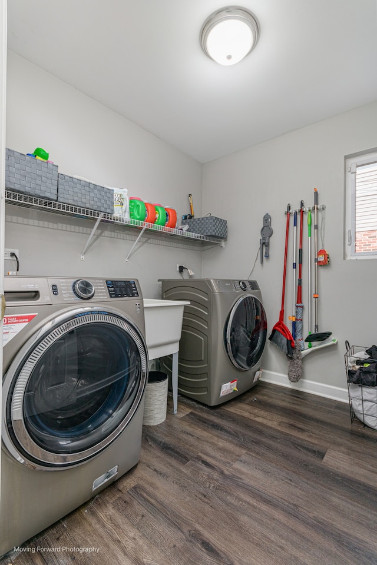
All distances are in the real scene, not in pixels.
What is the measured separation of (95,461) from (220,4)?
7.47ft

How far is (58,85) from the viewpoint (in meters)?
1.90

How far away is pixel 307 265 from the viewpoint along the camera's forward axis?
2.43 m

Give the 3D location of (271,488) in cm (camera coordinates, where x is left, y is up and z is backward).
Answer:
(-40, -99, -128)

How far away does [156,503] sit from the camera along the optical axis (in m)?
1.18

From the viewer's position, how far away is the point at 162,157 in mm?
2691

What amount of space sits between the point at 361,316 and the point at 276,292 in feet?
2.39

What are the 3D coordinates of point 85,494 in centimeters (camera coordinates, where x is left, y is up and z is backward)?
(43, -89, -113)

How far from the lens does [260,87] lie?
196cm

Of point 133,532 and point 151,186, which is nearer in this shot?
point 133,532

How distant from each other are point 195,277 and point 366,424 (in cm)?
197

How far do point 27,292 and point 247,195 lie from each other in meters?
2.42

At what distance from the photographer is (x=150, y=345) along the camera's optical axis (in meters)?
1.72

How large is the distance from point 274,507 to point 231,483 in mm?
211

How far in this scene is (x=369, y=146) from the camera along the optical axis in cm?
214

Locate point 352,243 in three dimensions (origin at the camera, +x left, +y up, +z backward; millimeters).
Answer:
(-1384, 325, -2256)

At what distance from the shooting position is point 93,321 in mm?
1093

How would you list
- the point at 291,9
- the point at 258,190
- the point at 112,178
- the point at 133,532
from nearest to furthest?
the point at 133,532 → the point at 291,9 → the point at 112,178 → the point at 258,190

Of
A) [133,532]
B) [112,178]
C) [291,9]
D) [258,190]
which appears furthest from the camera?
[258,190]

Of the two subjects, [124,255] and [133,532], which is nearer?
[133,532]

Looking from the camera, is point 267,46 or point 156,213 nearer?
point 267,46

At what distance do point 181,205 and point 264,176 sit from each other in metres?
0.90

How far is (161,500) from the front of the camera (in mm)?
1195
